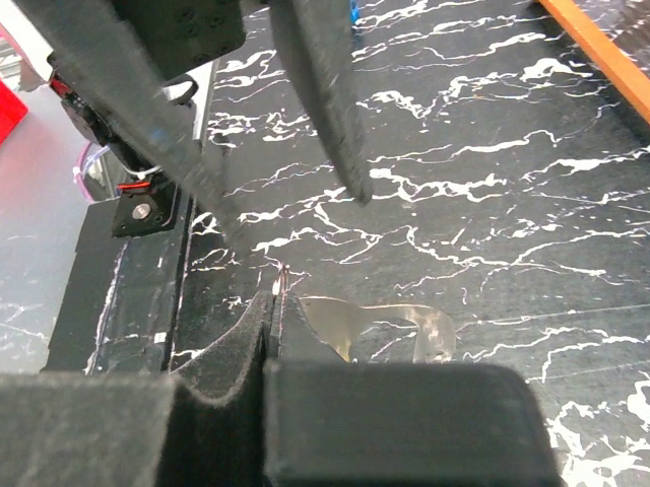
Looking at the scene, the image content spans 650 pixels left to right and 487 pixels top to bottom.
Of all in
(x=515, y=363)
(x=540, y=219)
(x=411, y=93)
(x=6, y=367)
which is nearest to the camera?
(x=515, y=363)

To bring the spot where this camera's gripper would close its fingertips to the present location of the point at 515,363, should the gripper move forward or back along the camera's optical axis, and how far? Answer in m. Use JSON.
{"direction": "forward", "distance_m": 0.144}

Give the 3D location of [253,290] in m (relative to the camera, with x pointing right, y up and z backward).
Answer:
(-0.061, -0.040, -0.368)

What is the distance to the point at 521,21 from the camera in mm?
483

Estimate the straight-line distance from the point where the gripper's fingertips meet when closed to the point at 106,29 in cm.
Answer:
9.1

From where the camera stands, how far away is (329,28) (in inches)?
4.66

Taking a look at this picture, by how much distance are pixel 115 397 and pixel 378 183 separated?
0.38 m

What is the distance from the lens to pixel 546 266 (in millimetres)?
325

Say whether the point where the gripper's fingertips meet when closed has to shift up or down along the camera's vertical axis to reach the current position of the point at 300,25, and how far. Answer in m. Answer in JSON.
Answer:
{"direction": "up", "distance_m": 0.076}

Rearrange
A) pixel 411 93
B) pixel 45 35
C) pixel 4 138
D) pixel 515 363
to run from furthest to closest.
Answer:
1. pixel 4 138
2. pixel 411 93
3. pixel 515 363
4. pixel 45 35

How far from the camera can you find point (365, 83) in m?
0.49

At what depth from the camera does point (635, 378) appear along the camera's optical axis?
0.27 meters

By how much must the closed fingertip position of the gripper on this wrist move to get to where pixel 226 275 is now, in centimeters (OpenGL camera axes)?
(-6.9, -0.9, -23.4)

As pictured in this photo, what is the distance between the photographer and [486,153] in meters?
0.39

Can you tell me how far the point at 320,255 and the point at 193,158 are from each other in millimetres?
256

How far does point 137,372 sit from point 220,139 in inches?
10.41

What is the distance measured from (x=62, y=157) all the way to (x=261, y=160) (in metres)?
0.29

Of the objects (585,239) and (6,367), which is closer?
(585,239)

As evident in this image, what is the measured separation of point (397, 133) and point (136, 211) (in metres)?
0.28

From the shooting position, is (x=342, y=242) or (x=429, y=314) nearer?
(x=429, y=314)

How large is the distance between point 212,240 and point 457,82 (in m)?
0.29

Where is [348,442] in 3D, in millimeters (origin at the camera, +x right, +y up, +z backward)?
(2, -14, -30)

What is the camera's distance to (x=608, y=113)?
38.9 centimetres

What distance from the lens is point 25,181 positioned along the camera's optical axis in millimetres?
535

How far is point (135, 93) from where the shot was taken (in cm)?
11.0

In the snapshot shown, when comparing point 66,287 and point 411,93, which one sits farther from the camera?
point 411,93

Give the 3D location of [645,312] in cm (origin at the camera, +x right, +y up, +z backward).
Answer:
(20.6, -4.5, -29.3)
